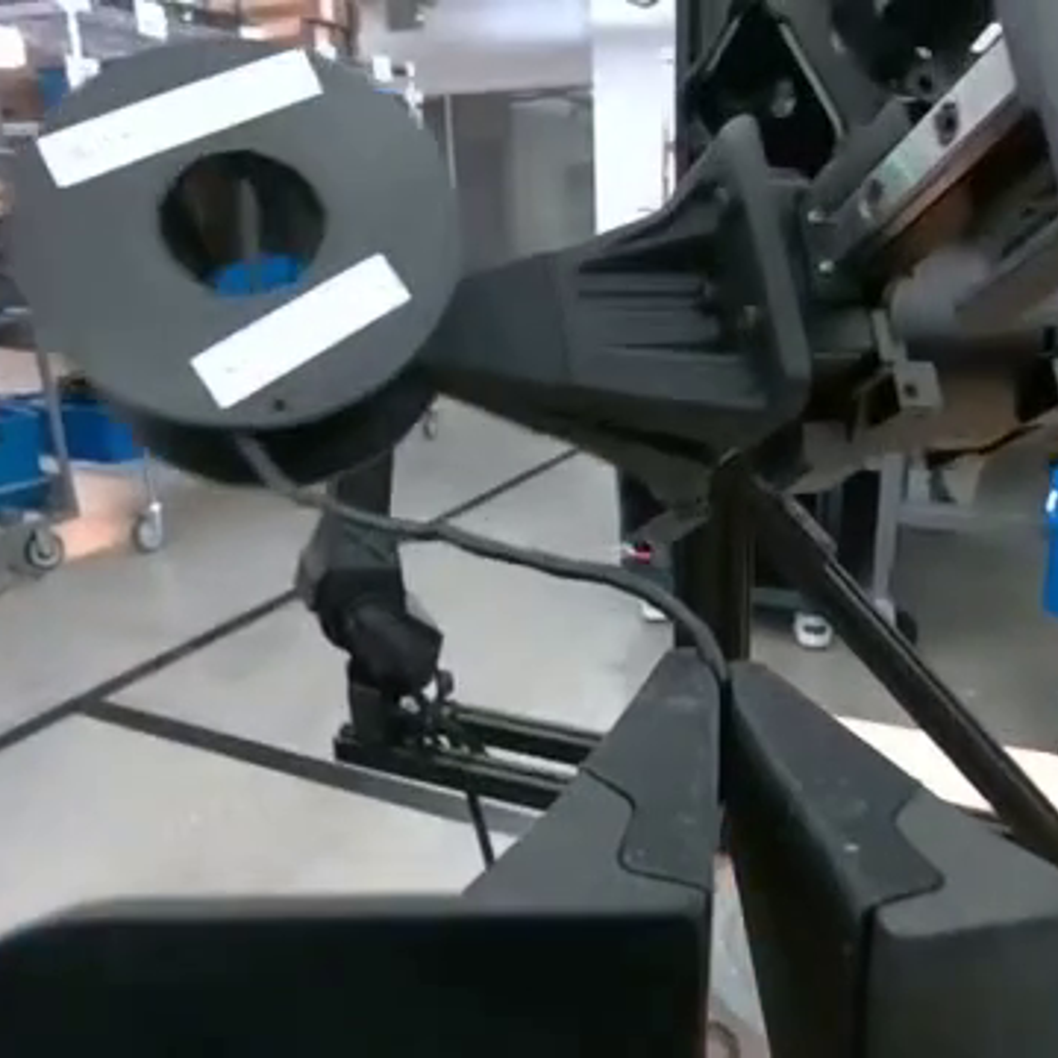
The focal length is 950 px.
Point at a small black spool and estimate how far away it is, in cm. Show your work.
Location: (133, 233)
Endpoints: (13, 261), (459, 261)
Span in the image = 459 - 13 = 446 px
Actual span: about 6.5 cm
Depth = focal length * actual span / span in the image = 950 * 6.5 / 446 = 13.8 cm
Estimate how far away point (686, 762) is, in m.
0.077
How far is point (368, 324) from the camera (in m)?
0.145
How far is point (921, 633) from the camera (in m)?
2.552
